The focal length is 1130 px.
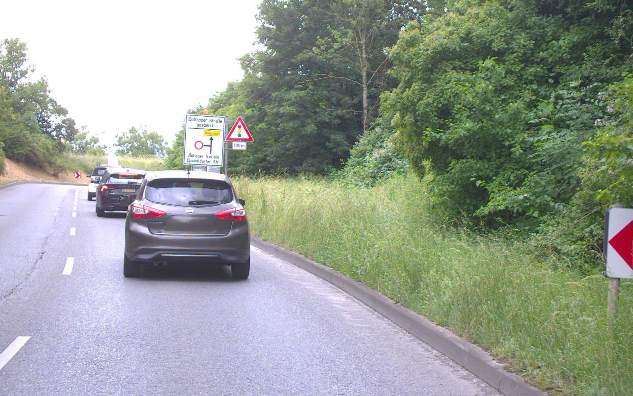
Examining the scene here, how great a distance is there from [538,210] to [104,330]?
22.4 feet

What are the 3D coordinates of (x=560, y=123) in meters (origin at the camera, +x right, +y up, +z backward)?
(3.74, 1.06, -17.19)

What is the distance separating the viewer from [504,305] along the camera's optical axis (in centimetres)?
946

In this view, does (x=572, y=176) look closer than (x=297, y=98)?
Yes

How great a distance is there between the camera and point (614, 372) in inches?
280

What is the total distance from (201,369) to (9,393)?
166 centimetres

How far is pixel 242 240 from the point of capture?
15.3 meters

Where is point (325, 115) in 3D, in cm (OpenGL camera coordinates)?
(61, 416, -6041)

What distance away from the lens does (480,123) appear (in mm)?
16979

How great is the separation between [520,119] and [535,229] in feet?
5.50

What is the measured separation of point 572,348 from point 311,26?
5021 cm

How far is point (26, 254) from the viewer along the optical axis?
19544mm

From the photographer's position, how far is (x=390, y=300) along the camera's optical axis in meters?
12.8

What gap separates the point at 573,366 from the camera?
7557mm

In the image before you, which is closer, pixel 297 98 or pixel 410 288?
pixel 410 288

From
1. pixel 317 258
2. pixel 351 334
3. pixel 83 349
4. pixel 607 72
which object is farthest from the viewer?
pixel 317 258

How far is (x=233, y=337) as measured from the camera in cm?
1069

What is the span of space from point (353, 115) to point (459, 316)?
48.1 meters

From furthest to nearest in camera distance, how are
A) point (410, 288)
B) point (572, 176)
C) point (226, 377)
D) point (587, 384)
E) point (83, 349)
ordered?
point (572, 176) → point (410, 288) → point (83, 349) → point (226, 377) → point (587, 384)

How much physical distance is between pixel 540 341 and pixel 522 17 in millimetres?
10333

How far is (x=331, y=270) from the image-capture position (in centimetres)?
1662

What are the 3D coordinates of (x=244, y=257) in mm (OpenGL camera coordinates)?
(-955, -851, -15334)

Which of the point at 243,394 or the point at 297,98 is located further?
the point at 297,98
